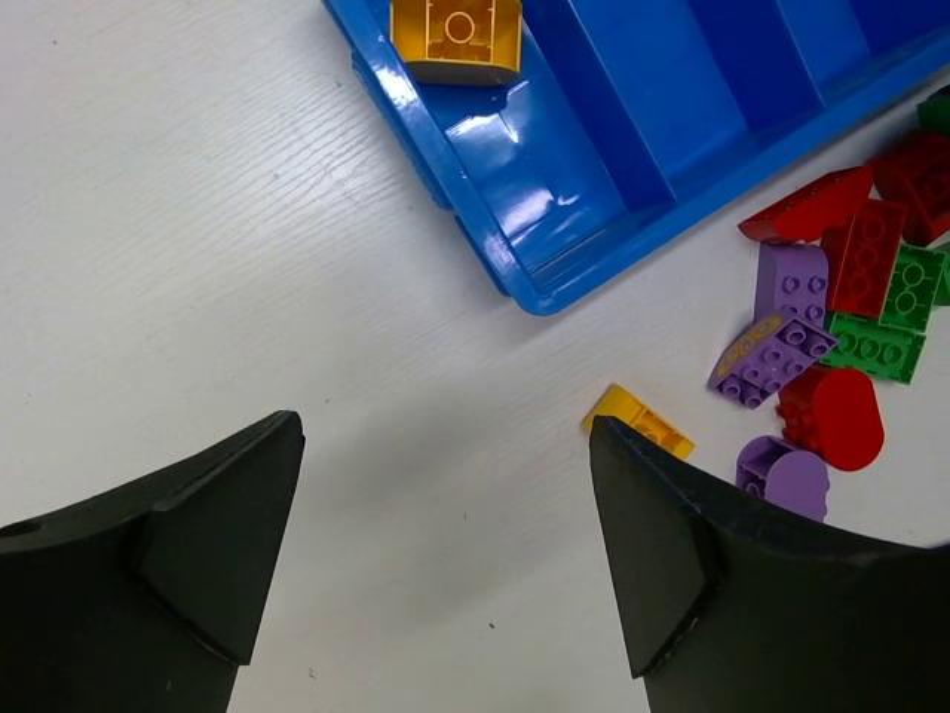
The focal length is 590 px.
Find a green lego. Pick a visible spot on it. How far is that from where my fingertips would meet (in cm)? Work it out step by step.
Where the fingertips would meet: at (442, 427), depth: about 14.9 cm
Green lego: at (915, 281), depth: about 33.5 cm
Forward = object depth - fingertip depth = 33.5 - 14.9 = 18.6 cm
Right of the fingertips: about 26.7 cm
Down from the fingertips: about -6.4 cm
Straight-line distance = sqrt(forward^2 + right^2 + down^2) = sqrt(18.6^2 + 26.7^2 + (-6.4)^2) = 33.2 cm
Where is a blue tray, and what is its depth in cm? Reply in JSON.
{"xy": [647, 110], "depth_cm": 31.8}
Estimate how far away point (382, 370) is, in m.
0.332
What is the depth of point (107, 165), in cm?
30.1
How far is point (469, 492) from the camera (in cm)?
34.9
